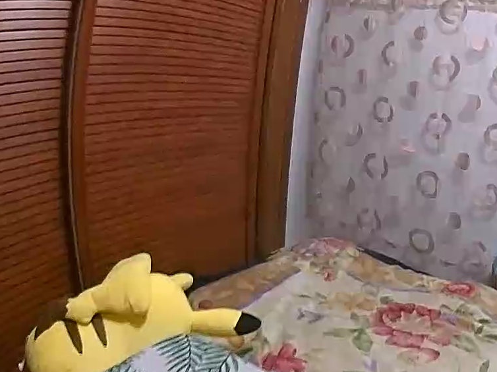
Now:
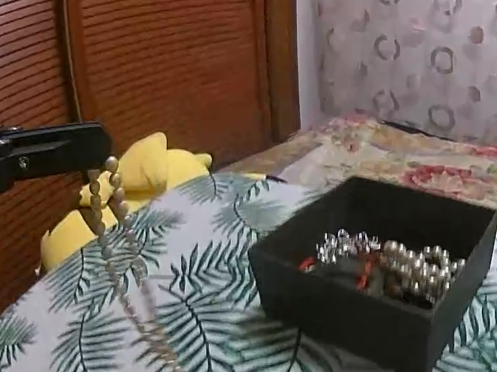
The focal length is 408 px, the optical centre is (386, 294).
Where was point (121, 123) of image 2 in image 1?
[111, 227]
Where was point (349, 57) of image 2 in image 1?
[338, 171]
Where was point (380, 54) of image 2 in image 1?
[368, 171]
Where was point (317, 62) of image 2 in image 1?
[308, 171]
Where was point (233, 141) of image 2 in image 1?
[217, 256]
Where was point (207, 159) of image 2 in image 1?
[189, 280]
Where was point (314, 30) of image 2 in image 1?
[308, 138]
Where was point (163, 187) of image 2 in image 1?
[144, 314]
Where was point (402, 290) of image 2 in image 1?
out of view
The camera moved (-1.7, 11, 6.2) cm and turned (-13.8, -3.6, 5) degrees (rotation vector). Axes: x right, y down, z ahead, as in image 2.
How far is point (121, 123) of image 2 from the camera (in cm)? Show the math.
Same point in image 1: (111, 227)
Lens distortion: too large to triangulate
Depth by eye ~ 81.6 cm
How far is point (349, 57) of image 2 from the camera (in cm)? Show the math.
Same point in image 1: (338, 171)
Lens distortion: too large to triangulate
Depth by eye ~ 201.1 cm
